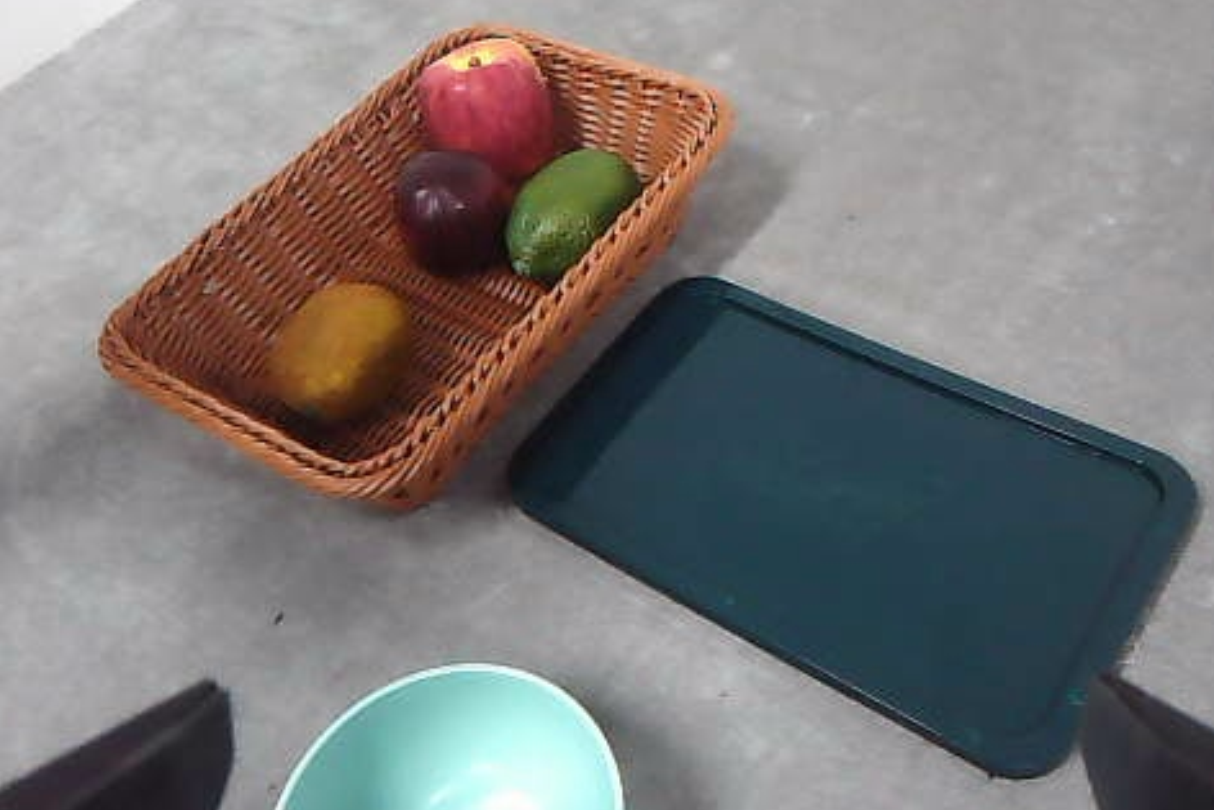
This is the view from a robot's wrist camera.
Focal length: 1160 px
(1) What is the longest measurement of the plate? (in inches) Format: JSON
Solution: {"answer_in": 10.6}
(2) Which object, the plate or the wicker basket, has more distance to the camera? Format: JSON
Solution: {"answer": "wicker basket"}
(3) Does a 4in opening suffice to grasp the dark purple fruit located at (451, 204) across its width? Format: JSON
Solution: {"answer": true}
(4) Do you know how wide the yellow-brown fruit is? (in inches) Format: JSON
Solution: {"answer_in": 2.3}
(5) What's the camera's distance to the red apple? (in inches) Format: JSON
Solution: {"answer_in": 23.4}
